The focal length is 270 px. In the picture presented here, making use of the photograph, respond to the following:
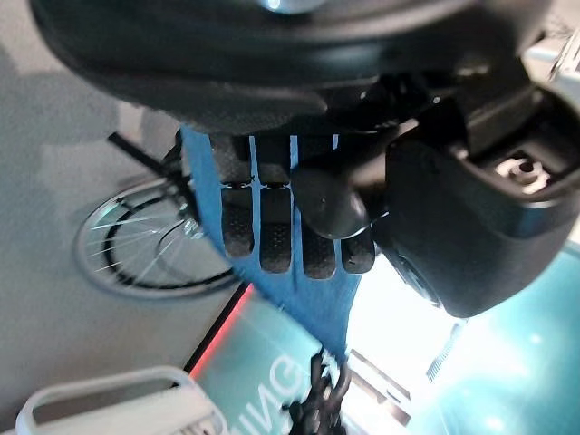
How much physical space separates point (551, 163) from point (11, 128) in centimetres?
90.8

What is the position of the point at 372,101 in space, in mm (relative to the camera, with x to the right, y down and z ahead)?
(17, -29, 65)

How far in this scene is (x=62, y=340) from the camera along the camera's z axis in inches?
36.36

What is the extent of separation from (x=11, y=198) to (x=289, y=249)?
2.896 feet

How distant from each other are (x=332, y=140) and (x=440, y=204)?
46 mm

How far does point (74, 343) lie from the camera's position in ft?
3.161

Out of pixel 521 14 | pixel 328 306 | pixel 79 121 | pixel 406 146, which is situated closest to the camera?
pixel 521 14

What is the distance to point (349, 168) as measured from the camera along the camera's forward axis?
0.085 meters

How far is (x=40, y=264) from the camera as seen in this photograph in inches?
30.37

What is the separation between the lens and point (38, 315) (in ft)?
2.717

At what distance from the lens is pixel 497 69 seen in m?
0.054

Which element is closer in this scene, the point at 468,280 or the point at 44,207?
the point at 468,280

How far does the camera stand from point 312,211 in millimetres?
96

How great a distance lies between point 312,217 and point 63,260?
3.338 ft

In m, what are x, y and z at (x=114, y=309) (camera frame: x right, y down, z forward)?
(-0.701, 0.315, 1.023)

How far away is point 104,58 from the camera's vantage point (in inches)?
1.99

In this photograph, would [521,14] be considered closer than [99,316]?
Yes

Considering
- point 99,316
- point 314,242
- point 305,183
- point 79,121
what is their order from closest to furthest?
point 305,183 < point 314,242 < point 79,121 < point 99,316

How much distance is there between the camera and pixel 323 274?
132mm

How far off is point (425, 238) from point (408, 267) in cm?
1.5

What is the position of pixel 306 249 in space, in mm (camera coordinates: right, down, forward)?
(2, 11, 130)

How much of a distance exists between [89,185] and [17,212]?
168 mm

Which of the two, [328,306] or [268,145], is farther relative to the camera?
[328,306]
